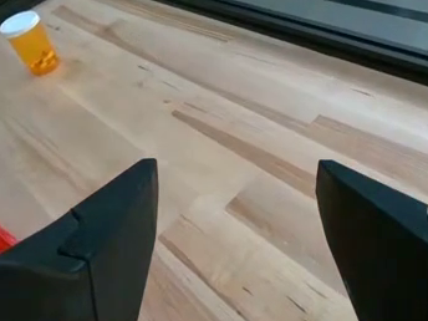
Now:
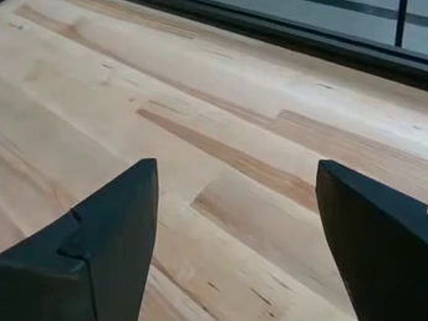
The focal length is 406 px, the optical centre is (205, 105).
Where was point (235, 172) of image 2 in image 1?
[270, 177]
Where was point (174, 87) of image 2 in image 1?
[209, 90]
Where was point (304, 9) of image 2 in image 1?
[336, 11]
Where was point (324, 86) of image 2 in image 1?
[361, 92]
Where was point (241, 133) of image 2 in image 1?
[276, 138]
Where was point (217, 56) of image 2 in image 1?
[251, 60]
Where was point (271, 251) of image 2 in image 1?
[306, 259]
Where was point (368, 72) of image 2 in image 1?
[408, 79]
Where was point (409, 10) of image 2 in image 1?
out of view
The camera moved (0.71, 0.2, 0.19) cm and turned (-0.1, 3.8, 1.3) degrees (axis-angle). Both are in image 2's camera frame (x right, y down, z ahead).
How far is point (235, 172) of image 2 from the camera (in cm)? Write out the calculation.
In image 1: (270, 177)
Lens distortion: small
Corrected for the turn = (270, 177) rotated by (0.1, -3.8, -1.3) degrees = (244, 174)
Disparity in x = 244 - 235 = 9 px, too small to triangulate
Depth ~ 30.3 cm
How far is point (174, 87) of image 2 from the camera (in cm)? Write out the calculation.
In image 1: (209, 90)
Lens distortion: small
Corrected for the turn = (209, 90) rotated by (0.1, -3.8, -1.3) degrees = (182, 89)
Disparity in x = 182 - 174 = 8 px, too small to triangulate
Depth ~ 39.1 cm
